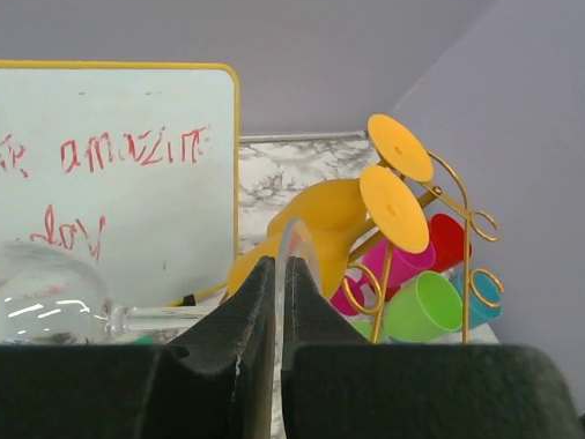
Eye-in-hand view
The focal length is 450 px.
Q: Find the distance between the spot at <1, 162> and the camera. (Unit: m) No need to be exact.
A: About 0.38 meters from the camera.
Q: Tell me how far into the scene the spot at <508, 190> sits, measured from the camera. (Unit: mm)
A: Somewhere near 865 millimeters.
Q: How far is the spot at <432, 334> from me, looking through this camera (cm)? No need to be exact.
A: The depth is 58 centimeters.
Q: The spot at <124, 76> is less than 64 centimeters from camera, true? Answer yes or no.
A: yes
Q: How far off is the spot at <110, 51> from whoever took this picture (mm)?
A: Its depth is about 536 millimeters.
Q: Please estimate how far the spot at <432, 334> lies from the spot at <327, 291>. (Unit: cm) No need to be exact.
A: That's roughly 27 centimeters.
